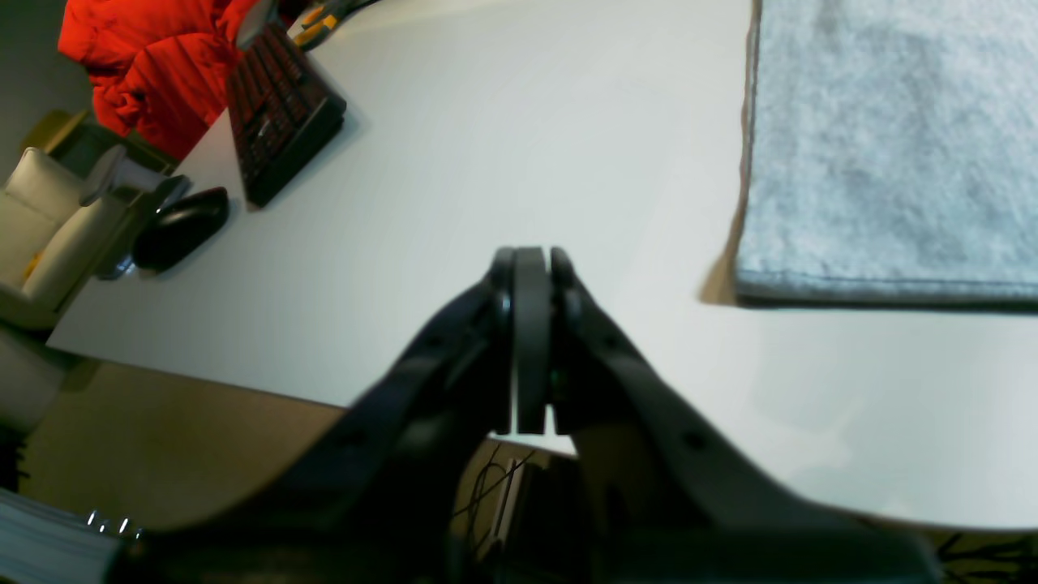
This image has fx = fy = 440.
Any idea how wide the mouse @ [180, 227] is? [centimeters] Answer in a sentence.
The mouse @ [180, 227] is roughly 4.9 cm across.
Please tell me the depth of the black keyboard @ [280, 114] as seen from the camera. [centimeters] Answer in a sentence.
The black keyboard @ [280, 114] appears at a camera distance of 41.5 cm.
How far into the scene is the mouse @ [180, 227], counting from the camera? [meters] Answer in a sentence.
The mouse @ [180, 227] lies at roughly 0.408 m from the camera.
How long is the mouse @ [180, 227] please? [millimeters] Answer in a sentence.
The physical length of the mouse @ [180, 227] comes to roughly 109 mm.
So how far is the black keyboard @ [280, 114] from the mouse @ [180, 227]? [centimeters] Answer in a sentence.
distance from the black keyboard @ [280, 114] to the mouse @ [180, 227] is roughly 14.0 cm
